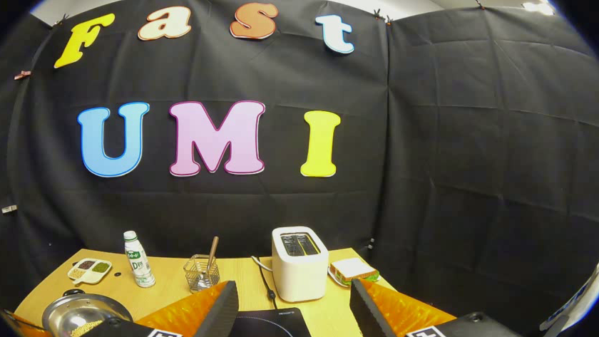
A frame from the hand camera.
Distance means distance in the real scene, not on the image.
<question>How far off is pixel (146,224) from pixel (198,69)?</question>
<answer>30.2 inches.</answer>
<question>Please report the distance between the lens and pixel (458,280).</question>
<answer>27.9 inches.</answer>
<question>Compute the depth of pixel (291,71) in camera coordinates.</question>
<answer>36.6 inches.</answer>
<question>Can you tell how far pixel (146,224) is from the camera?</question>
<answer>30.6 inches.</answer>
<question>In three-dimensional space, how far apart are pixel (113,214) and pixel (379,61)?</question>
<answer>62.2 inches.</answer>
